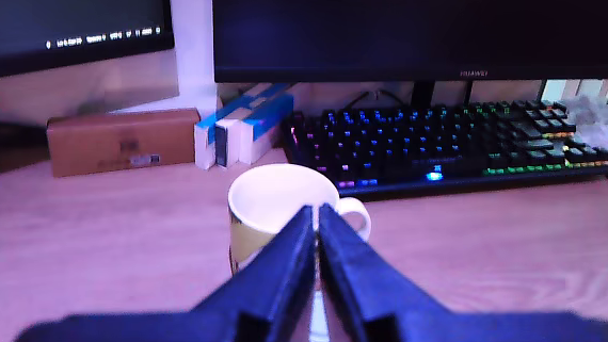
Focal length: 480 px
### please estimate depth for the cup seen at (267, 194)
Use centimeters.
around 38.8 cm

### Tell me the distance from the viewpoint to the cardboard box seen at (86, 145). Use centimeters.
around 48.2 cm

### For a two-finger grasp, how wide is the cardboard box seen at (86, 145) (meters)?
around 0.057 m

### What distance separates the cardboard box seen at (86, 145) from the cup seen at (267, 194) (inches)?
around 8.3 in

